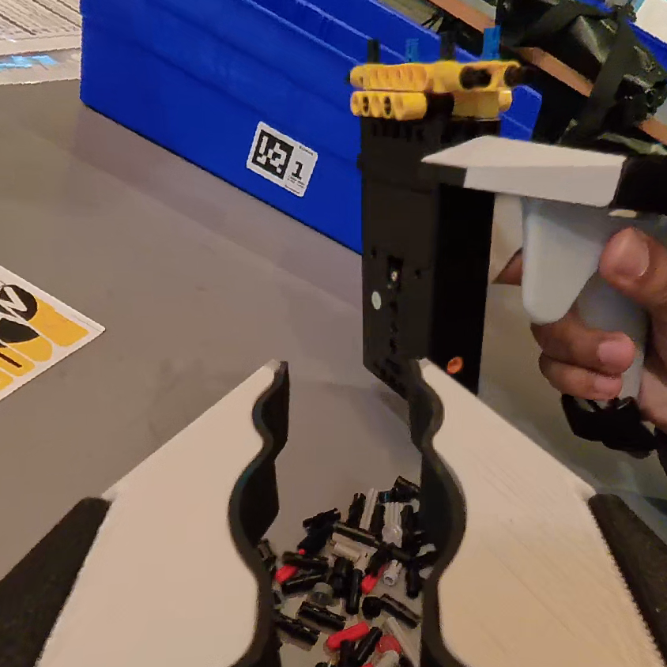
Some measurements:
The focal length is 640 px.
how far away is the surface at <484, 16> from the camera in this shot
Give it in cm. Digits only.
153.2

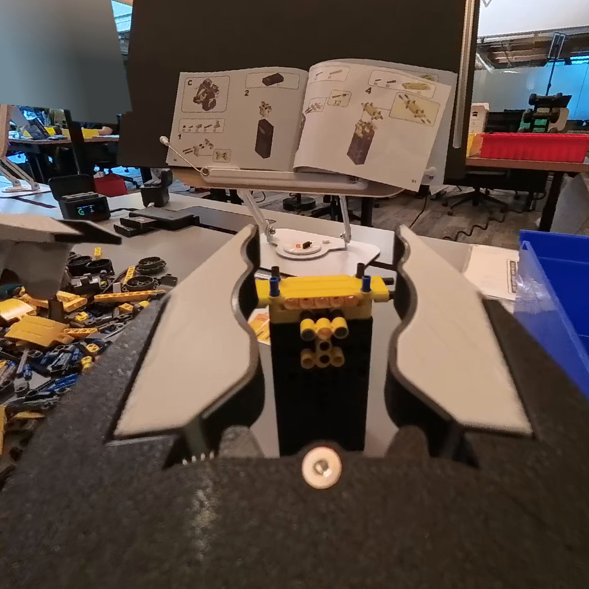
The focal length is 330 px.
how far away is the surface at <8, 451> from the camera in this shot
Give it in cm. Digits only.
25.4

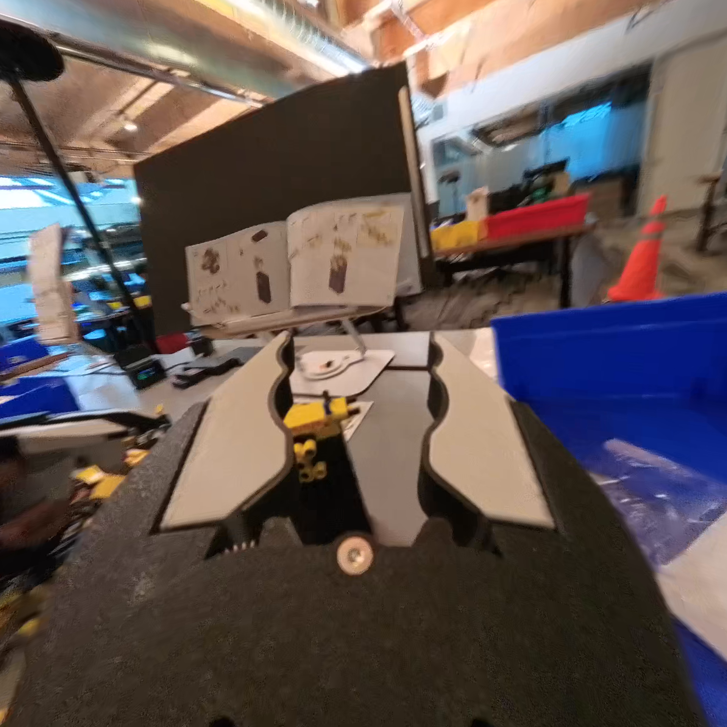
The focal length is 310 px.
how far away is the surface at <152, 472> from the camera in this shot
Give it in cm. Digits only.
7.0

